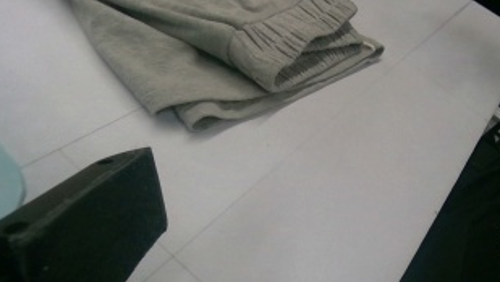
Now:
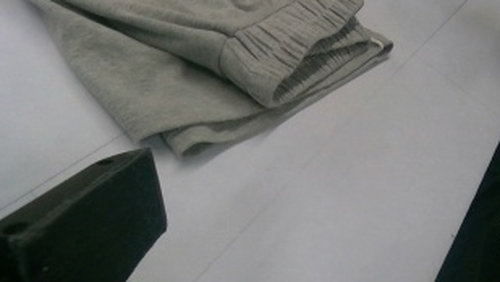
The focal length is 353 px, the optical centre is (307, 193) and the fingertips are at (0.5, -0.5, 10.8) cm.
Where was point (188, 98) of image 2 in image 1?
[199, 79]
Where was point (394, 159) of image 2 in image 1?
[382, 145]
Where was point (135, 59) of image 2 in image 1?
[154, 44]
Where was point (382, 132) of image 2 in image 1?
[373, 121]
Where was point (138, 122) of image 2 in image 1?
[155, 95]
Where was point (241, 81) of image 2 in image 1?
[247, 67]
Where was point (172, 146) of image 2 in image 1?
[184, 119]
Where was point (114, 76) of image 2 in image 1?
[135, 58]
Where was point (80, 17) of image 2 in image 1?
[107, 7]
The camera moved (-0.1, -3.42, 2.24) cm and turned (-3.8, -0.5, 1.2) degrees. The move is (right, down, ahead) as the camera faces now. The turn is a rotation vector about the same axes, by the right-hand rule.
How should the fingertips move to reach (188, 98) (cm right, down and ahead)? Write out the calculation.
In image 1: (199, 79)
Lens distortion: small
With the camera's turn undone = (199, 79) rotated by (3.8, 0.5, -1.2) degrees = (197, 55)
Shift in y = 55 - 98 = -43 px
Pixels from centre = 55 - 193 = -138 px
Depth = (focal length * move down - pixels from centre * move ahead) / shift = (353 * (-3.42) - (-138) * 2.24) / (-43) = (-1207.26 - (-309.12)) / (-43) = -898.14 / (-43) = 20.9 cm
Right of the camera = (x - centre x) * depth / focal length = (188 - 307) * 20.9 / 353 = -7.0 cm
Down from the camera = (y - centre y) * depth / focal length = (98 - 193) * 20.9 / 353 = -5.6 cm
Offset = (right, down, depth) - fingertips = (-7.0, -5.6, 20.9) - (0.5, -0.5, 10.8) = (-7.5, -5.1, 10.1) cm
Between the fingers? no
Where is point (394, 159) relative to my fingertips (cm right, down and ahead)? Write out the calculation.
In image 1: (382, 145)
Lens distortion: small
With the camera's turn undone = (382, 145) rotated by (3.8, 0.5, -1.2) degrees = (385, 119)
Shift in y = 119 - 159 = -40 px
Pixels from centre = 119 - 193 = -74 px
Depth = (focal length * move down - pixels from centre * move ahead) / shift = (353 * (-3.42) - (-74) * 2.24) / (-40) = (-1207.26 - (-165.76)) / (-40) = -1041.5 / (-40) = 26.0 cm
Right of the camera = (x - centre x) * depth / focal length = (394 - 307) * 26.0 / 353 = 6.4 cm
Down from the camera = (y - centre y) * depth / focal length = (159 - 193) * 26.0 / 353 = -2.5 cm
Offset = (right, down, depth) - fingertips = (6.4, -2.5, 26.0) - (0.5, -0.5, 10.8) = (5.9, -2.0, 15.2) cm
Between the fingers? no
